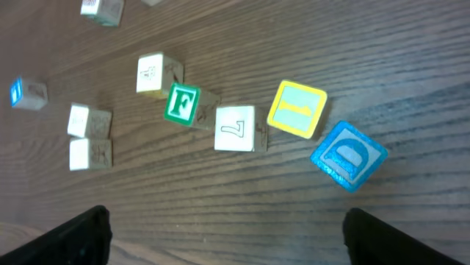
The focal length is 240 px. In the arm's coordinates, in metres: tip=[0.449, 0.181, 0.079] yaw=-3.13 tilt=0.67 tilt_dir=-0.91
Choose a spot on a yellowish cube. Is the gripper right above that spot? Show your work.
Yellowish cube: at (297, 107)
Spot straight below the gripper: (285, 189)
Error right in the picture ≈ 0.016 m
Error up in the picture ≈ 0.054 m
Picture right, in the arm's axes = (cos(yaw), sin(yaw)) = (cos(-3.13), sin(-3.13)) = (-1.000, -0.012)
Picture up, in the arm's axes = (-sin(yaw), cos(yaw)) = (0.012, -1.000)
Move = error right · picture right + error up · picture up = 0.016 · (-1.000, -0.012) + 0.054 · (0.012, -1.000) = (-0.015, -0.054) m
Target = tip + move = (0.449, 0.181) + (-0.015, -0.054) = (0.434, 0.127) m
Length of the move = √((-0.015)² + (-0.054)²) = 0.056 m
Lined up (within 0.02 m)? 0.056 ≥ 0.02, so no
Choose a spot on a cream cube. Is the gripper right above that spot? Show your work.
Cream cube: at (240, 120)
Spot straight below the gripper: (285, 189)
Error right in the picture ≈ -0.023 m
Error up in the picture ≈ 0.048 m
Picture right, in the arm's axes = (cos(yaw), sin(yaw)) = (cos(-3.13), sin(-3.13)) = (-1.000, -0.012)
Picture up, in the arm's axes = (-sin(yaw), cos(yaw)) = (0.012, -1.000)
Move = error right · picture right + error up · picture up = -0.023 · (-1.000, -0.012) + 0.048 · (0.012, -1.000) = (0.024, -0.048) m
Target = tip + move = (0.449, 0.181) + (0.024, -0.048) = (0.473, 0.133) m
Length of the move = √(0.024² + (-0.048)²) = 0.054 m
Lined up (within 0.02 m)? 0.054 ≥ 0.02, so no
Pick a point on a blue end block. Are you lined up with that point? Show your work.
Blue end block: at (349, 155)
Spot straight below the gripper: (285, 189)
Error right in the picture ≈ 0.042 m
Error up in the picture ≈ 0.025 m
Picture right, in the arm's axes = (cos(yaw), sin(yaw)) = (cos(-3.13), sin(-3.13)) = (-1.000, -0.012)
Picture up, in the arm's axes = (-sin(yaw), cos(yaw)) = (0.012, -1.000)
Move = error right · picture right + error up · picture up = 0.042 · (-1.000, -0.012) + 0.025 · (0.012, -1.000) = (-0.042, -0.026) m
Target = tip + move = (0.449, 0.181) + (-0.042, -0.026) = (0.407, 0.155) m
Length of the move = √((-0.042)² + (-0.026)²) = 0.049 m
Lined up (within 0.02 m)? 0.049 ≥ 0.02, so no
